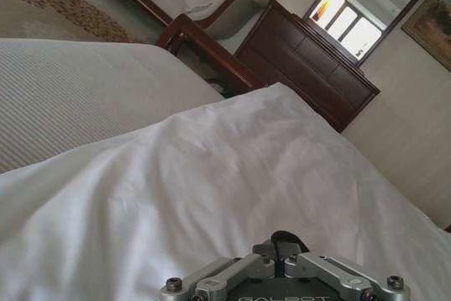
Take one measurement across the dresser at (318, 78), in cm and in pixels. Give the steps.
Real size ≈ 113.3 cm
Edge pixels: (254, 28), (360, 111)
Apparent size = √((360 - 254)² + (111 - 28)²) = 135 px
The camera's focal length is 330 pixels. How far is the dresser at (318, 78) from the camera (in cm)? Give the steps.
Depth = focal length × real size / apparent size = 330 × 113.3 / 135 = 277.0 cm
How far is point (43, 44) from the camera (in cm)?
80.7
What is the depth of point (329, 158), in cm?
96.8
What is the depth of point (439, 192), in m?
3.327
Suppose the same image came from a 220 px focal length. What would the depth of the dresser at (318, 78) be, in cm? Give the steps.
Depth = focal length × real size / apparent size = 220 × 113.3 / 135 = 184.6 cm
